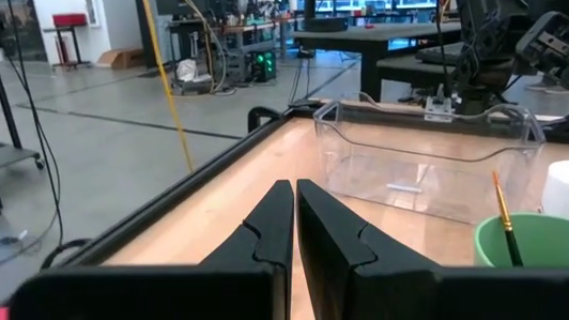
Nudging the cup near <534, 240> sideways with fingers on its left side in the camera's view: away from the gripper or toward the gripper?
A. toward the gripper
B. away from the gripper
B
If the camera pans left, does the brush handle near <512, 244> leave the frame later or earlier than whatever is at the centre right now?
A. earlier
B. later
A
